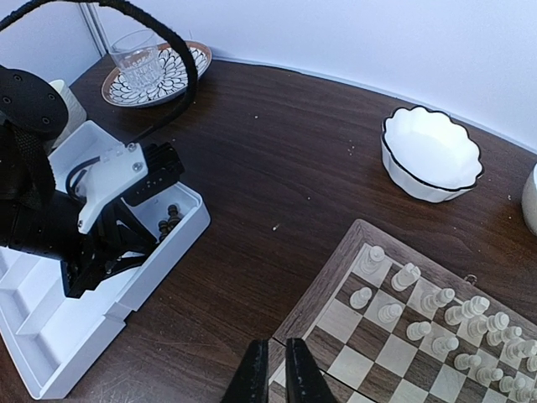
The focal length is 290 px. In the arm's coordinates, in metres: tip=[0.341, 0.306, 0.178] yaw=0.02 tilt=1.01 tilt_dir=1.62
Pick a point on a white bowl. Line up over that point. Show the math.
White bowl: at (431, 155)
Spot straight below the gripper: (287, 362)
Error right in the image ≈ 0.206 m
Error up in the image ≈ 0.232 m
Image right, in the arm's axes = (cos(yaw), sin(yaw)) = (cos(0.02), sin(0.02)) = (1.000, 0.020)
Image up, in the arm's axes = (-sin(yaw), cos(yaw)) = (-0.020, 1.000)
Move = error right · image right + error up · image up = 0.206 · (1.000, 0.020) + 0.232 · (-0.020, 1.000) = (0.201, 0.236) m
New position = tip + move = (0.341, 0.306) + (0.201, 0.236) = (0.542, 0.542) m
Distance to move = √(0.201² + 0.236²) = 0.310 m
Already lined up (within 0.02 m)? 0.310 ≥ 0.02, so no
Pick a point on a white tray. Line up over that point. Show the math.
White tray: at (54, 335)
Spot straight below the gripper: (287, 362)
Error right in the image ≈ -0.263 m
Error up in the image ≈ 0.000 m
Image right, in the arm's axes = (cos(yaw), sin(yaw)) = (cos(0.02), sin(0.02)) = (1.000, 0.020)
Image up, in the arm's axes = (-sin(yaw), cos(yaw)) = (-0.020, 1.000)
Move = error right · image right + error up · image up = -0.263 · (1.000, 0.020) + 0.000 · (-0.020, 1.000) = (-0.263, -0.005) m
New position = tip + move = (0.341, 0.306) + (-0.263, -0.005) = (0.078, 0.301) m
Distance to move = √((-0.263)² + (-0.005)²) = 0.263 m
Already lined up (within 0.02 m)? 0.263 ≥ 0.02, so no
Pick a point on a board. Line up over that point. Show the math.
Board: at (367, 360)
Spot straight below the gripper: (287, 362)
Error right in the image ≈ 0.068 m
Error up in the image ≈ -0.004 m
Image right, in the arm's axes = (cos(yaw), sin(yaw)) = (cos(0.02), sin(0.02)) = (1.000, 0.020)
Image up, in the arm's axes = (-sin(yaw), cos(yaw)) = (-0.020, 1.000)
Move = error right · image right + error up · image up = 0.068 · (1.000, 0.020) + (-0.004) · (-0.020, 1.000) = (0.068, -0.003) m
New position = tip + move = (0.341, 0.306) + (0.068, -0.003) = (0.409, 0.303) m
Distance to move = √(0.068² + (-0.003)²) = 0.068 m
Already lined up (within 0.02 m)? 0.068 ≥ 0.02, so no
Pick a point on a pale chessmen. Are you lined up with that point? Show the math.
Pale chessmen: at (433, 301)
Spot straight below the gripper: (287, 362)
Error right in the image ≈ 0.127 m
Error up in the image ≈ 0.035 m
Image right, in the arm's axes = (cos(yaw), sin(yaw)) = (cos(0.02), sin(0.02)) = (1.000, 0.020)
Image up, in the arm's axes = (-sin(yaw), cos(yaw)) = (-0.020, 1.000)
Move = error right · image right + error up · image up = 0.127 · (1.000, 0.020) + 0.035 · (-0.020, 1.000) = (0.126, 0.038) m
New position = tip + move = (0.341, 0.306) + (0.126, 0.038) = (0.467, 0.344) m
Distance to move = √(0.126² + 0.038²) = 0.132 m
Lined up (within 0.02 m)? 0.132 ≥ 0.02, so no
